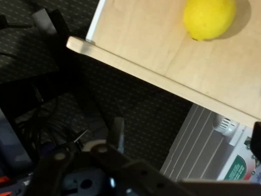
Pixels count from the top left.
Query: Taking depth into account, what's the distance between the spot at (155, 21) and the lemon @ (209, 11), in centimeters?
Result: about 9.2 centimeters
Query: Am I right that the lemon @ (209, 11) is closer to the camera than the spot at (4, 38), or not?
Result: yep
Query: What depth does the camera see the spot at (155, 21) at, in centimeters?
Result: about 37.3 centimeters
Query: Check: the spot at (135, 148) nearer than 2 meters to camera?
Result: yep
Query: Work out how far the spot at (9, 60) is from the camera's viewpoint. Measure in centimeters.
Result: about 113.7 centimeters
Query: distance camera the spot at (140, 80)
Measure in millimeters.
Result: about 1131 millimeters
